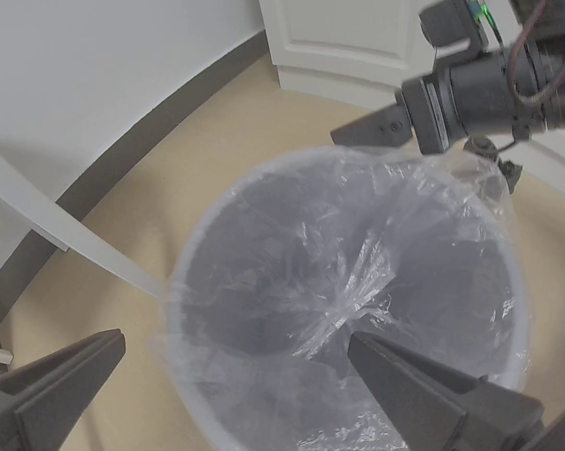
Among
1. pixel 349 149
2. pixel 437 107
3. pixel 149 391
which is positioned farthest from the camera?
pixel 149 391

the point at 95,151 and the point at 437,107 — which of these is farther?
the point at 95,151

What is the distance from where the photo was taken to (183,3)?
18.94 inches

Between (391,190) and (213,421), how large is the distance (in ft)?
0.659

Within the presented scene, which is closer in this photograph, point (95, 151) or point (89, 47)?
point (89, 47)

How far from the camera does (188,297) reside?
0.155m

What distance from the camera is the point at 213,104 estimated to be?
27.47 inches

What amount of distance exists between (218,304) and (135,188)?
20.40 inches

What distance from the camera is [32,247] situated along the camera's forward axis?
412 millimetres

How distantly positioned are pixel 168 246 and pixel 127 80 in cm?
43.0

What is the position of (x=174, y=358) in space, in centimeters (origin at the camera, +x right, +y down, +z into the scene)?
(-6.0, 7.9, 12.4)

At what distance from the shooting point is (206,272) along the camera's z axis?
173 millimetres

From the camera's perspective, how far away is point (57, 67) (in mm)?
317

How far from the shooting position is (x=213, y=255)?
179mm

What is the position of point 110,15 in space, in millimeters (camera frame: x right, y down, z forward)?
(-360, -475, 351)

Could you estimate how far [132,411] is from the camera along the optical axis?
29.3cm

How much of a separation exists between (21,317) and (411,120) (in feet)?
2.680

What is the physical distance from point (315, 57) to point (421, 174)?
50.5 cm

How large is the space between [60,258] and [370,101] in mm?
871

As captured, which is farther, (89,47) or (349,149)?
(89,47)

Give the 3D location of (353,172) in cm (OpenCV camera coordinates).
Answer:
(5.7, -4.2, 19.6)

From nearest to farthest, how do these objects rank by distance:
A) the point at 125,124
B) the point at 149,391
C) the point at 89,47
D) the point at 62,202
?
1. the point at 149,391
2. the point at 89,47
3. the point at 62,202
4. the point at 125,124

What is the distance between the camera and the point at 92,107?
428mm
